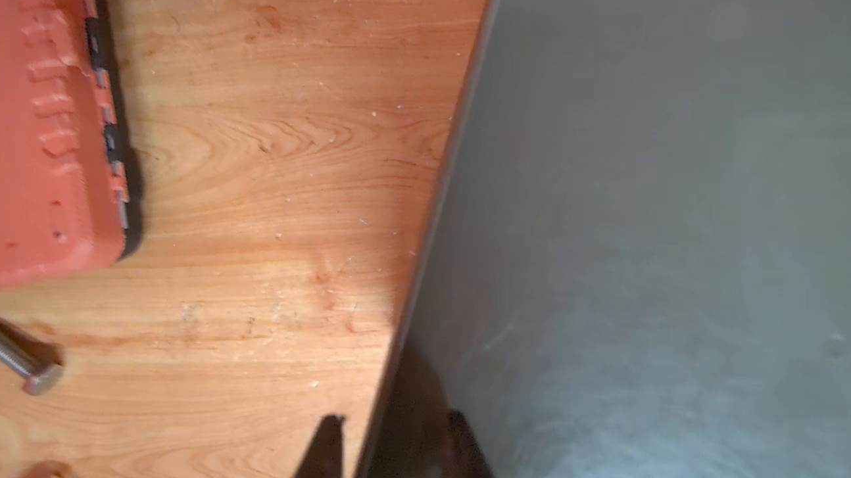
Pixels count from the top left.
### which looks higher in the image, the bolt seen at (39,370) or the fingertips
The bolt seen at (39,370) is higher in the image.

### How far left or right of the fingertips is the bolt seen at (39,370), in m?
Approximately 0.246 m to the left.

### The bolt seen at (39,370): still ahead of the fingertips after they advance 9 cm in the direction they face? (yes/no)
Yes.

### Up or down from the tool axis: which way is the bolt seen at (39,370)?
Go down.

